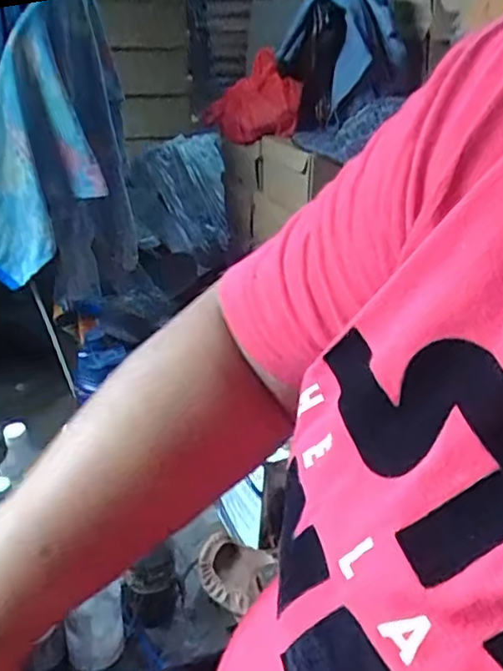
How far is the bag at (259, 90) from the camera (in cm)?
115.7
